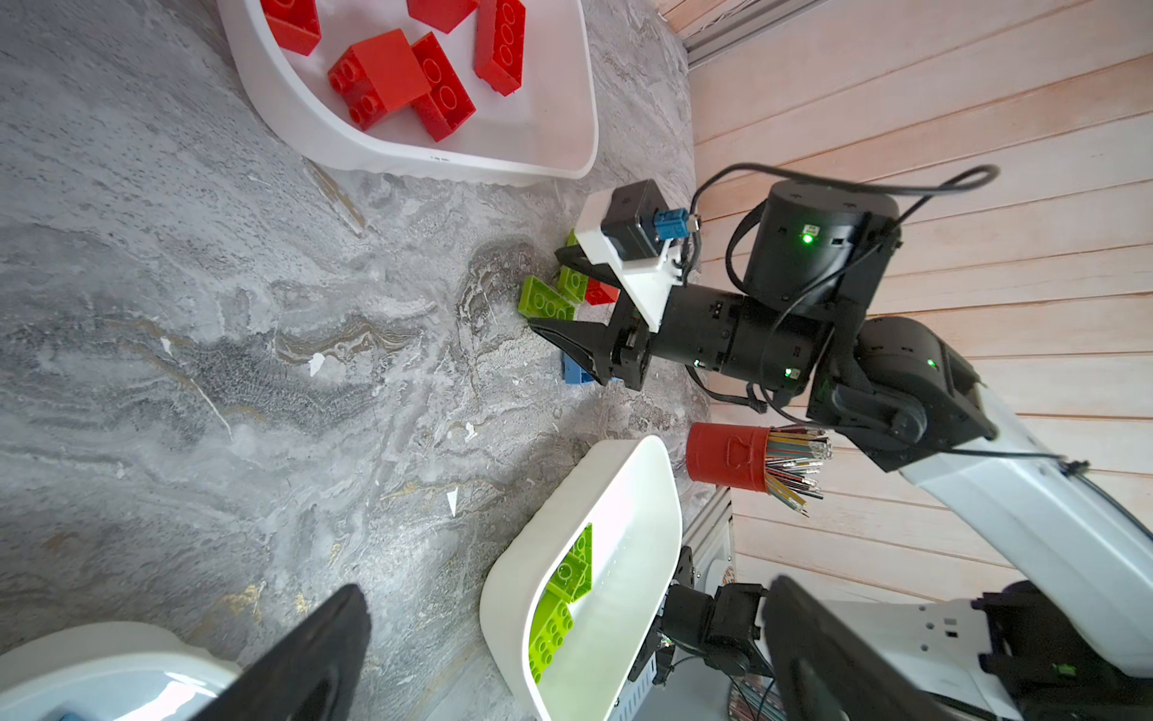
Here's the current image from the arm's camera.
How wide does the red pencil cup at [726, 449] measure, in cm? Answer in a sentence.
The red pencil cup at [726, 449] is roughly 11.3 cm across.
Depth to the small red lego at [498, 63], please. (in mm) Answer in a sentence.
The small red lego at [498, 63] appears at a camera distance of 310 mm.
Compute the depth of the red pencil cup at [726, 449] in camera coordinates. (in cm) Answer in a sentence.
The range from the camera to the red pencil cup at [726, 449] is 60.4 cm.
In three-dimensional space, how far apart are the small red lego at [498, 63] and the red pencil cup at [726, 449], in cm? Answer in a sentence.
The distance separating the small red lego at [498, 63] and the red pencil cup at [726, 449] is roughly 53.1 cm.
